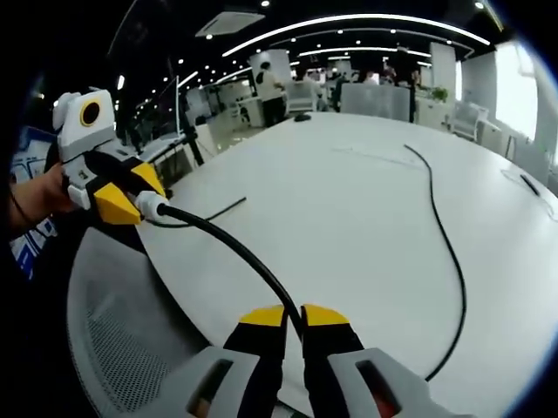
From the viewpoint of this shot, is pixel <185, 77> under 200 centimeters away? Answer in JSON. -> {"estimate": false}
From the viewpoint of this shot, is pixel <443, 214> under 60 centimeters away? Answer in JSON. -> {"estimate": true}
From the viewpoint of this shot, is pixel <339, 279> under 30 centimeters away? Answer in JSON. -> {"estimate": true}
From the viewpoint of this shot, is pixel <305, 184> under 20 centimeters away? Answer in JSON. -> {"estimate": false}
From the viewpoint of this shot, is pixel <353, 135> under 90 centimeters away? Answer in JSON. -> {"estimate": true}
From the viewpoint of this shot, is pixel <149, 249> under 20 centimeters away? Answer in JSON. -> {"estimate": false}
